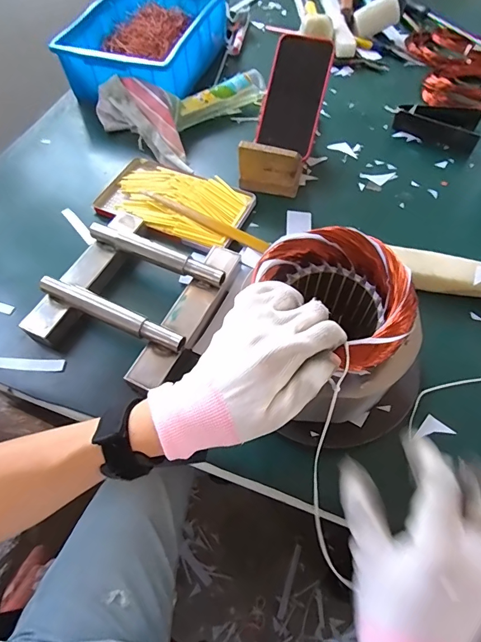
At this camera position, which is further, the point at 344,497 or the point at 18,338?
the point at 18,338

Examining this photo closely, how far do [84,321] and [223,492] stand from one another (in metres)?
0.726

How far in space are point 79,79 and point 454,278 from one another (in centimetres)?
64.0

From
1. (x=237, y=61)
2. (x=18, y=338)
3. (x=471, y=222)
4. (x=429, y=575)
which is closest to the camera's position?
(x=429, y=575)

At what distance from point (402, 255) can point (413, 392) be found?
16.7cm

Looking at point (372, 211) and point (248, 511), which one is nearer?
point (372, 211)

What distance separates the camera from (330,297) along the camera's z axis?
37.8 centimetres

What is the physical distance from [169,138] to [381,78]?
1.343 ft

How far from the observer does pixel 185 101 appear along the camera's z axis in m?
0.627

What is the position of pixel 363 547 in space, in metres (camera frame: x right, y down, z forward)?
(0.078, 0.143, 0.239)

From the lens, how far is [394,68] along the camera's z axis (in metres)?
0.735

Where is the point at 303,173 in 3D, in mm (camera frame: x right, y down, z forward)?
(94, -216, 591)

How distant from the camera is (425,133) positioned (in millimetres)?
634

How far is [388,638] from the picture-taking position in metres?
0.215

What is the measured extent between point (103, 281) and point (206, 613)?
0.825 metres

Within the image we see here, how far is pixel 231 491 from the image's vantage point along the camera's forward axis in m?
1.018

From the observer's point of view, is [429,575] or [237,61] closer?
[429,575]

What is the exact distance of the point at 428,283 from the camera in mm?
455

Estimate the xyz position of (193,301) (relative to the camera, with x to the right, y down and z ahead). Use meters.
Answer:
(-0.054, -0.022, 0.453)

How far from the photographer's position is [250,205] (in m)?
0.549

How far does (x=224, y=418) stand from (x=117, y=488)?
36.7 cm

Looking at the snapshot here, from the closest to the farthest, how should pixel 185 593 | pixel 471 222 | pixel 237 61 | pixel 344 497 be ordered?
pixel 344 497 < pixel 471 222 < pixel 237 61 < pixel 185 593

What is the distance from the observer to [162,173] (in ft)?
1.911
